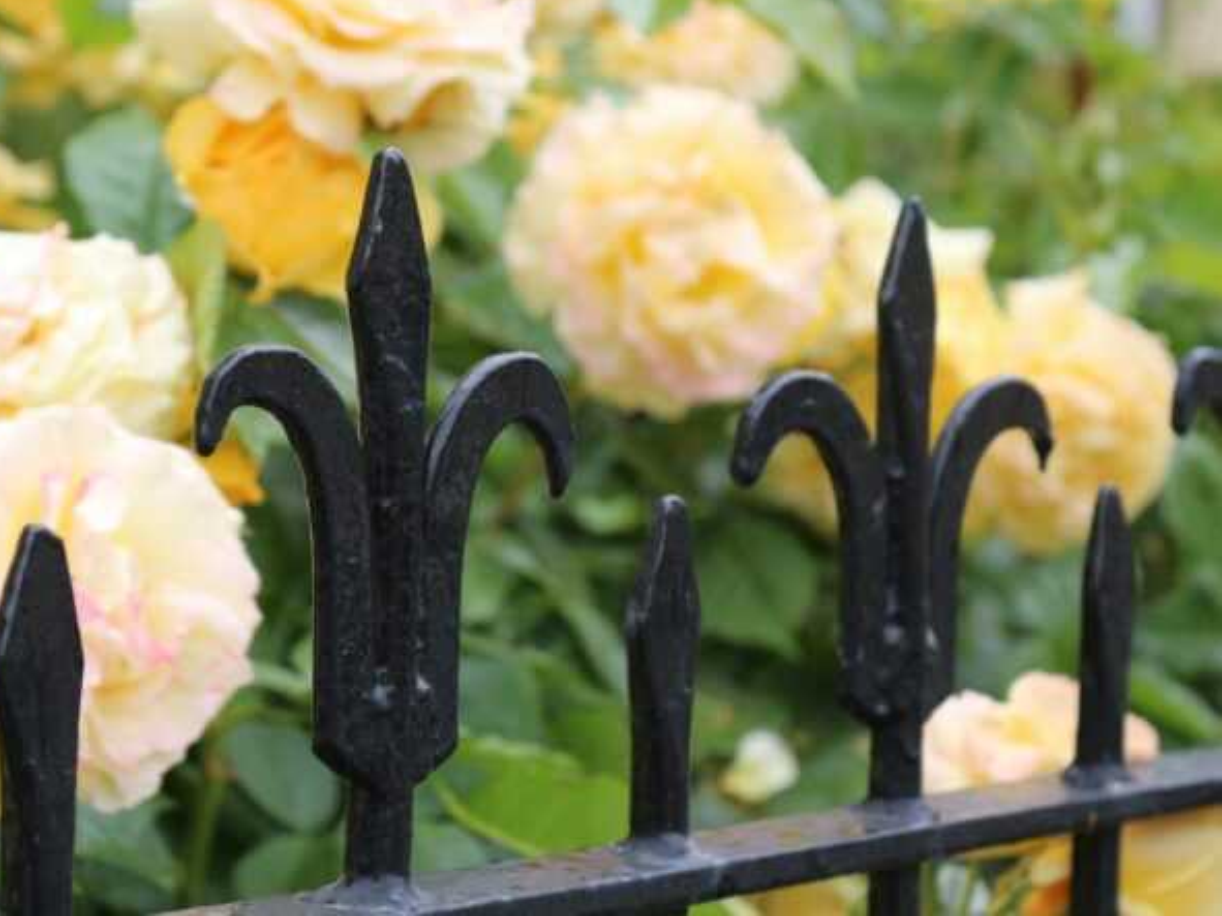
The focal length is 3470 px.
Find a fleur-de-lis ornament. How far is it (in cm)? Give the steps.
Location: (389, 515)
Edges: (383, 888), (389, 149)
Size in pixels = sqrt((389 - 383)**2 + (888 - 149)**2) = 739 px
Physical size ~ 18.1 cm
Depth = focal length * physical size / size in pixels = 3470 * 18.1 / 739 = 85.0 cm
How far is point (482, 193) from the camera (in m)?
1.374
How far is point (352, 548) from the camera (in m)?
0.843
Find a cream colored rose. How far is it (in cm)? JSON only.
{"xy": [118, 582], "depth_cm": 88.0}
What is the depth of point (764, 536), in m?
1.368
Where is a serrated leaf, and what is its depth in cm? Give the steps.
Location: (530, 799)
Edges: (435, 778), (627, 819)
Size in pixels = sqrt((627 - 435)**2 + (819 - 778)**2) = 196 px
Physical size ~ 6.1 cm
Depth = focal length * physical size / size in pixels = 3470 * 6.1 / 196 = 108.0 cm
